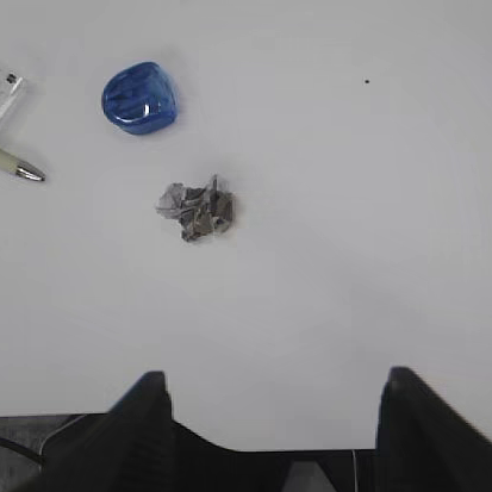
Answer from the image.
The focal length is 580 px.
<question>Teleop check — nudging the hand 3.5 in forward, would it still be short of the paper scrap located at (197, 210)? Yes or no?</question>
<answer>Yes.</answer>
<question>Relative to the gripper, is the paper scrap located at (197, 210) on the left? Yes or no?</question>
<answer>Yes.</answer>
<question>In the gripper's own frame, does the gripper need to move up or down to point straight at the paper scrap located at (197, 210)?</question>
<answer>Down.</answer>
